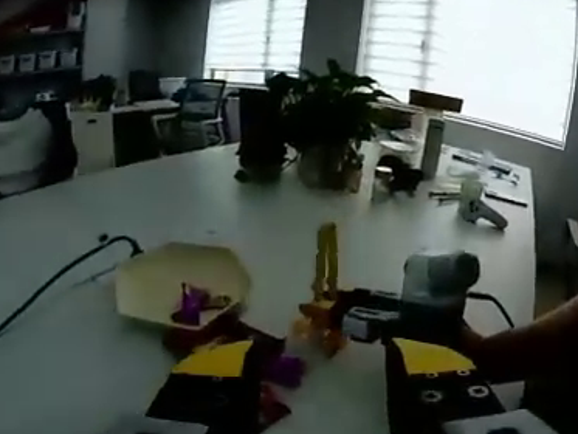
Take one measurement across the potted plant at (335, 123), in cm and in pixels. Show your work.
Actual size ~ 28.1 cm
Endpoints: (284, 138), (373, 113)
Size in pixels = sqrt((373 - 284)**2 + (138 - 113)**2) = 92 px
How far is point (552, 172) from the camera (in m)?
1.866
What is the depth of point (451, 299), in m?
0.282
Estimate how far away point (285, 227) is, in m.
0.686
